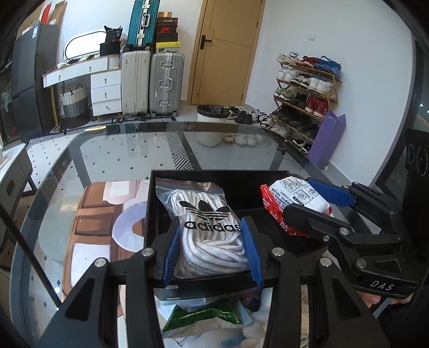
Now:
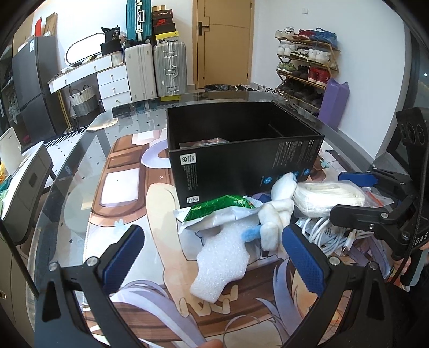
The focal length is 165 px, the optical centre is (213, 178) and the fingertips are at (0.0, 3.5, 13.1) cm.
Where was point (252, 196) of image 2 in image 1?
[241, 297]
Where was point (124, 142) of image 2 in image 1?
[95, 194]
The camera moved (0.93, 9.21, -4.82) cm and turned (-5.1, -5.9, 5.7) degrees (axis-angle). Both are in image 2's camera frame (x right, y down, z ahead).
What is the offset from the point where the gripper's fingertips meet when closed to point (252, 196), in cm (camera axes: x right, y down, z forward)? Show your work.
Match in image 1: (241, 297)
Lens distortion: too large to triangulate
Estimated depth ≈ 19.0 cm
Right of the camera ≈ 4.6 cm
Down from the camera ≈ 2.2 cm
From the fingertips = (right, down, depth) - fingertips = (4.6, 2.2, 19.0) - (0.0, 3.5, 13.1) = (4.6, -1.3, 5.9) cm
Between the fingers? no
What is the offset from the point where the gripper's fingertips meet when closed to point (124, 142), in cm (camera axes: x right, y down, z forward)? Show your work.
Match in image 1: (95, 194)
Lens distortion: too large to triangulate
Estimated depth ≈ 28.0 cm
Right of the camera ≈ -17.1 cm
Down from the camera ≈ -6.8 cm
From the fingertips = (right, down, depth) - fingertips = (-17.1, -6.8, 28.0) - (0.0, 3.5, 13.1) = (-17.1, -10.3, 14.9) cm
Between the fingers? no
